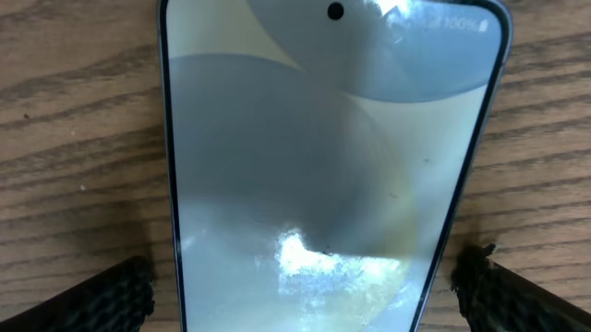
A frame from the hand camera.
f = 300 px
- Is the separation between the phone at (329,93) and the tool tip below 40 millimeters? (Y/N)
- N.
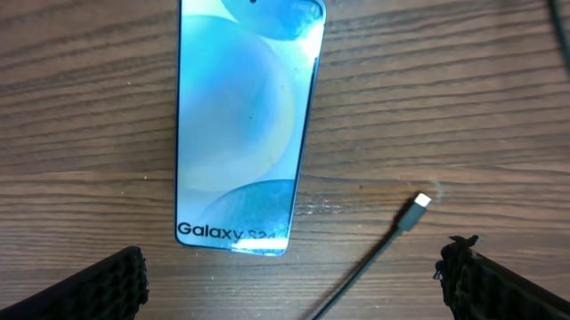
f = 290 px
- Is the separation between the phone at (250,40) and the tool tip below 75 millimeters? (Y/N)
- N.
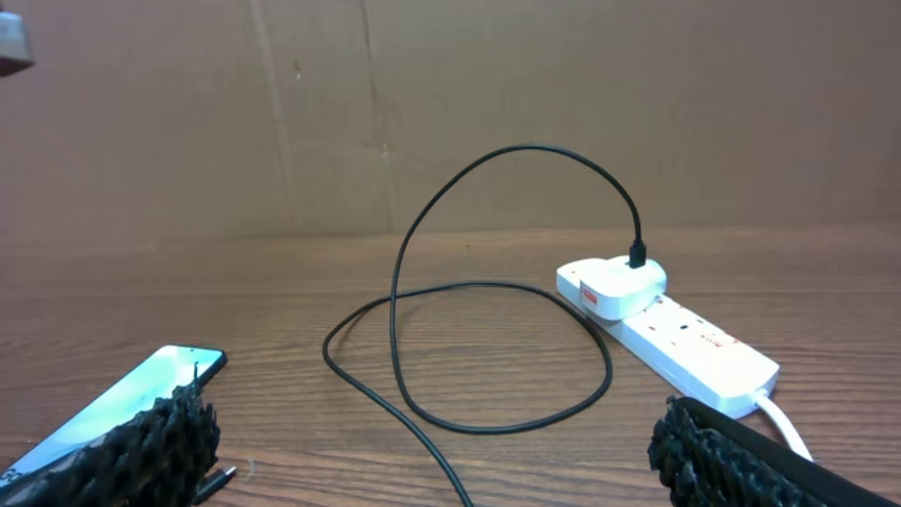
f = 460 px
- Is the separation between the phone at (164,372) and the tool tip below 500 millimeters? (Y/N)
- Y.
